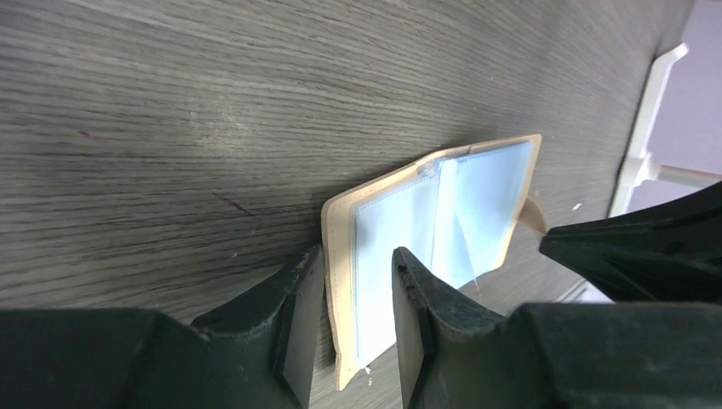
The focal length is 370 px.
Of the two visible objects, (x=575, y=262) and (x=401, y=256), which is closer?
(x=401, y=256)

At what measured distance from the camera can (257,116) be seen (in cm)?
11.3

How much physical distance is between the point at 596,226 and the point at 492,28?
4.76 inches

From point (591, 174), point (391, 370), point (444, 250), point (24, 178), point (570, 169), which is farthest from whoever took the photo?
point (591, 174)

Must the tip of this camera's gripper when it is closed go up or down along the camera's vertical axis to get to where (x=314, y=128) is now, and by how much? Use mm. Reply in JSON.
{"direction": "up", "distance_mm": 46}

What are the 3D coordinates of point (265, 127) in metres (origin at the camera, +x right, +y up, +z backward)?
(-0.030, 0.025, -0.116)

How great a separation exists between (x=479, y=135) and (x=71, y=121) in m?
0.192

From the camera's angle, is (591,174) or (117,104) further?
(591,174)

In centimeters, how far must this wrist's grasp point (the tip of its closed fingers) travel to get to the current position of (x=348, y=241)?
0.9

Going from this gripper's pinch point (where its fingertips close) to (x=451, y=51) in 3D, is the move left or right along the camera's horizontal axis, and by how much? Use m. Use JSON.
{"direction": "right", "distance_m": 0.045}

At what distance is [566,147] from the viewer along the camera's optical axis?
346mm

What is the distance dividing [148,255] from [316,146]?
0.064m

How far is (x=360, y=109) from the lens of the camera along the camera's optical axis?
0.143 m

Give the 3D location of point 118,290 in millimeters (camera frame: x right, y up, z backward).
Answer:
(-67, -23, -101)

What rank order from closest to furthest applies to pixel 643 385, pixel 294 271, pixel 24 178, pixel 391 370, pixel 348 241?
pixel 643 385 → pixel 24 178 → pixel 294 271 → pixel 348 241 → pixel 391 370

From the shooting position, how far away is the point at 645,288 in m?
0.186

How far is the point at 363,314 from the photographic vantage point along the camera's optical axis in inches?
7.16

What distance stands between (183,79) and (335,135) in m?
0.057

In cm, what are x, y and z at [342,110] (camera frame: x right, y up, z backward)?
(-0.7, 3.6, -13.6)

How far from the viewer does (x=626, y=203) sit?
1.993ft

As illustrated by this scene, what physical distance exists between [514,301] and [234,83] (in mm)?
383

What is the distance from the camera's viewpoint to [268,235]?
13.1 cm

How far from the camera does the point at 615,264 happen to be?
19.4cm

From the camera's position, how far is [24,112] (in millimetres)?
75

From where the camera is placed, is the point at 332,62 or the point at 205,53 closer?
the point at 205,53

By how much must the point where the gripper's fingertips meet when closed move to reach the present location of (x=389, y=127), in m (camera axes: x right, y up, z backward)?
(0.015, 0.052, -0.009)

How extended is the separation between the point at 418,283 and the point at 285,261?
0.204 feet
